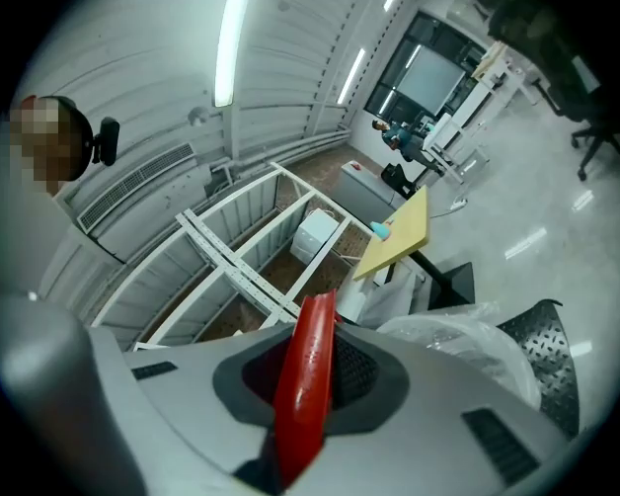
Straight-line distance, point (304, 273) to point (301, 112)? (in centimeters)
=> 308.6
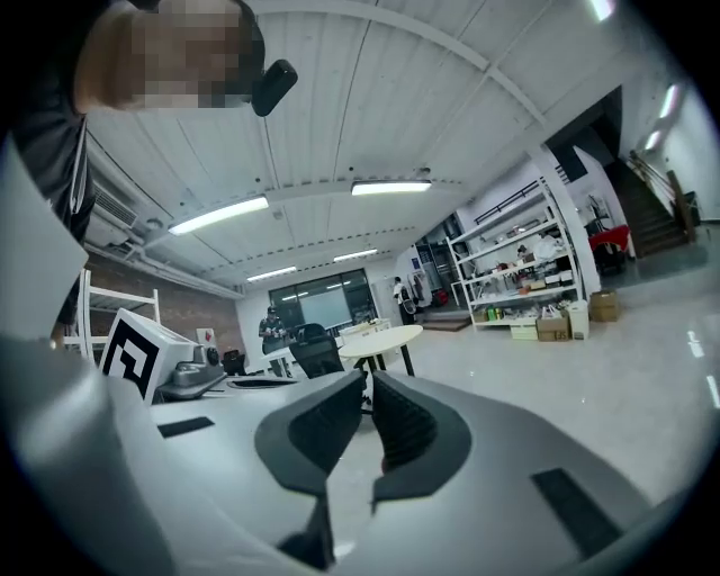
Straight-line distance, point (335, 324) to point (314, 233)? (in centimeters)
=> 317.6
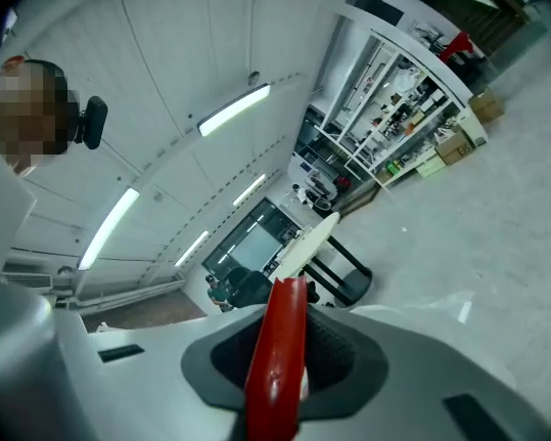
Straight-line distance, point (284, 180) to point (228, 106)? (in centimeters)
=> 427.5
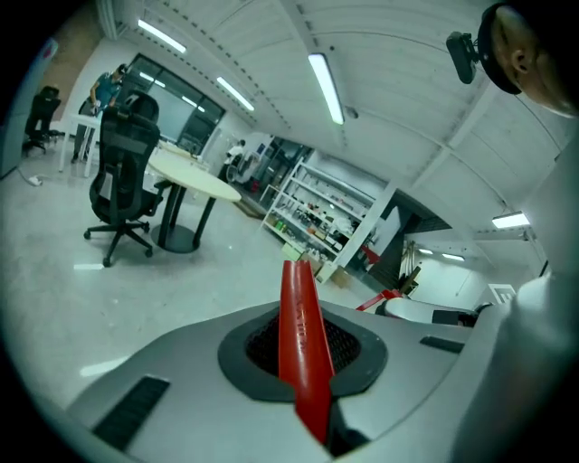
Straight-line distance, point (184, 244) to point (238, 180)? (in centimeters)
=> 505.1
